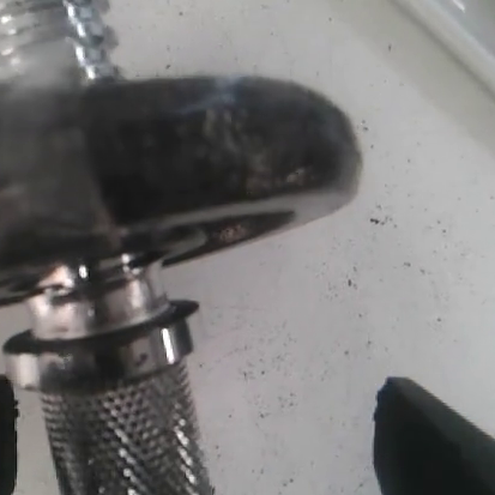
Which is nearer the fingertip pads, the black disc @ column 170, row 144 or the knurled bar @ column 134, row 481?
the knurled bar

